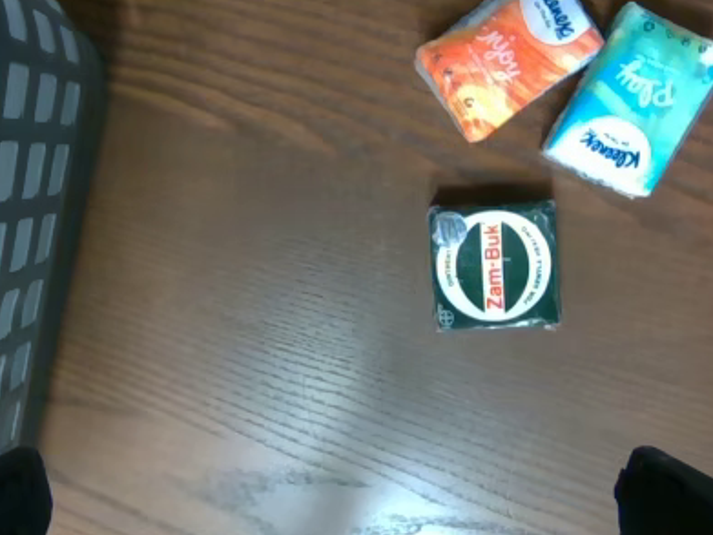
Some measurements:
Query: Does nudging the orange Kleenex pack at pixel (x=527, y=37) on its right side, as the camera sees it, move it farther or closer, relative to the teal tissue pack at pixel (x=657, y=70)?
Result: farther
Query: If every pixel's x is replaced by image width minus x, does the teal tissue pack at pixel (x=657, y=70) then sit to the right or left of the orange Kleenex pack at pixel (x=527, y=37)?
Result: left
